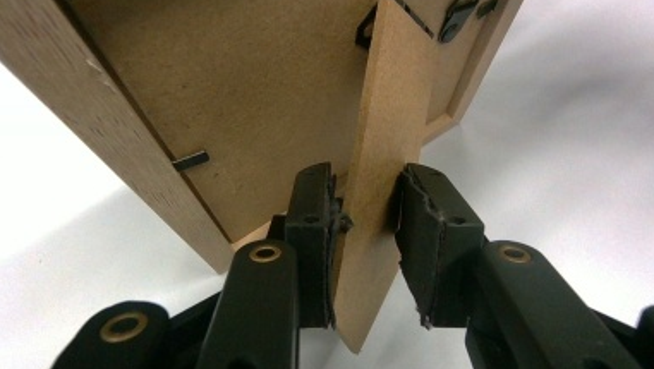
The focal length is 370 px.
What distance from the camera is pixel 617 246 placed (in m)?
0.133

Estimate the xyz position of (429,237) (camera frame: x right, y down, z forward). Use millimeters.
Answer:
(18, 9, 66)

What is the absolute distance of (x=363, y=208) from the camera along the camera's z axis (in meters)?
0.077

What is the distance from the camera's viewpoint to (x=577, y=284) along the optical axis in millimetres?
127

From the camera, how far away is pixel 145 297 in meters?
0.135

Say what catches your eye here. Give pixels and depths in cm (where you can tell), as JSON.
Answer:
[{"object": "small turn clip", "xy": [191, 158], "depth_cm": 8.0}, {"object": "thin fibreboard easel leg", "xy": [381, 150]}, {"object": "sawtooth hanger", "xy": [457, 16]}]

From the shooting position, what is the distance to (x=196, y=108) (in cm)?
7.3

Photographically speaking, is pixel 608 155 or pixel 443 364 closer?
pixel 443 364

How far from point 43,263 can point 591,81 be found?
0.253 meters

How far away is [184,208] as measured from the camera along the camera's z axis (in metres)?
0.089

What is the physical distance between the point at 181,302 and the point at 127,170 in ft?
0.246

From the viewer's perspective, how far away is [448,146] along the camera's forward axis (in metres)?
0.161

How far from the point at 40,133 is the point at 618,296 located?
252 millimetres

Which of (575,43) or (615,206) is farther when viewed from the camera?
(575,43)

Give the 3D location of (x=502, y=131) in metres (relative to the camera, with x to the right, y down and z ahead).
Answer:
(0.078, -0.024, 0.164)

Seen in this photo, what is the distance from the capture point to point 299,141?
100mm

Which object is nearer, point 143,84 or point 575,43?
point 143,84

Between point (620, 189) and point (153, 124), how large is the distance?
16.8cm
